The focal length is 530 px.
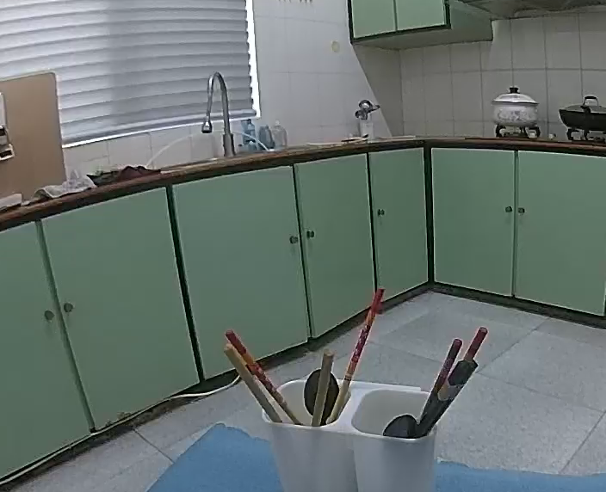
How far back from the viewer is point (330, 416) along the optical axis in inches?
17.55

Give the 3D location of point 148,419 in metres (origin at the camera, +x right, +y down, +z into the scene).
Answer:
(-0.531, 0.558, 1.659)

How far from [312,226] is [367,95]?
1307 millimetres

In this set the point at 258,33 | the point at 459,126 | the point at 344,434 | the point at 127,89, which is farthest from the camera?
the point at 459,126

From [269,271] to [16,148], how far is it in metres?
0.990

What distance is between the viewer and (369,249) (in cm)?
229.7

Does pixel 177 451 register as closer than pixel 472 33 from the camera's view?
Yes

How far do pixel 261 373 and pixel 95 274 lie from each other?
4.071 ft

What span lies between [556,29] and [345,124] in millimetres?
1259

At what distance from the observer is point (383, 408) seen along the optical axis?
44.0 centimetres

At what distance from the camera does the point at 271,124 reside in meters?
2.557

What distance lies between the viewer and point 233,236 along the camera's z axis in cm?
180.3

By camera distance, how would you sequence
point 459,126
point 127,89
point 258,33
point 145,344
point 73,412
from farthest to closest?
point 459,126 → point 258,33 → point 127,89 → point 145,344 → point 73,412

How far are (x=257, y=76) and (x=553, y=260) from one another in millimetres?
1613

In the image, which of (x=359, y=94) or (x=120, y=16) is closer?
(x=120, y=16)

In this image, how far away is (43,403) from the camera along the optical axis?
138.9 centimetres

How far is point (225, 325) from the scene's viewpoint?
1.814 m

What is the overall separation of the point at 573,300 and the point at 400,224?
86.6 centimetres

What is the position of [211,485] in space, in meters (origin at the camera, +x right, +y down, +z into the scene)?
(-0.106, 0.256, 0.529)

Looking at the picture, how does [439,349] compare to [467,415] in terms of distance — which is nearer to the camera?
[467,415]

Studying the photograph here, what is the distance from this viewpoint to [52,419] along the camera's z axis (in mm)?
1410

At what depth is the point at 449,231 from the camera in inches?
99.95

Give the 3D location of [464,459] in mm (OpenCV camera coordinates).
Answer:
(425, 557, 1267)
